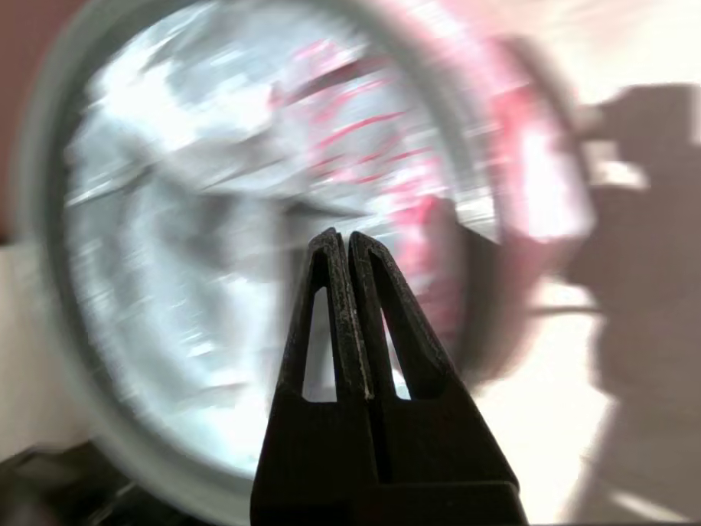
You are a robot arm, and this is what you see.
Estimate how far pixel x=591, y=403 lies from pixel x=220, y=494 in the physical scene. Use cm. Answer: 32.0 cm
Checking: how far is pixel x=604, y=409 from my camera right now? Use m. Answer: 0.415 m
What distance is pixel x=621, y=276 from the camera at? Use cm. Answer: 39.1 cm
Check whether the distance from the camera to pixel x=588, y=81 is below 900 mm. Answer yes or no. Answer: yes
